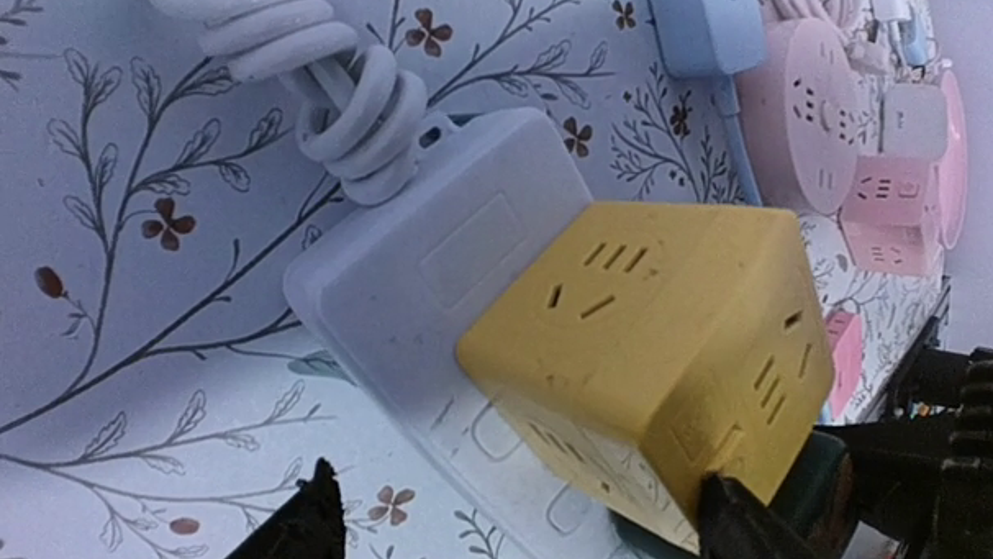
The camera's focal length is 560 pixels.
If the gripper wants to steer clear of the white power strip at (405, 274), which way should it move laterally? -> right
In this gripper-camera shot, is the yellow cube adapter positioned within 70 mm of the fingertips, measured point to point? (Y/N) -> Y
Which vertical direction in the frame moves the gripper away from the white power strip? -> down
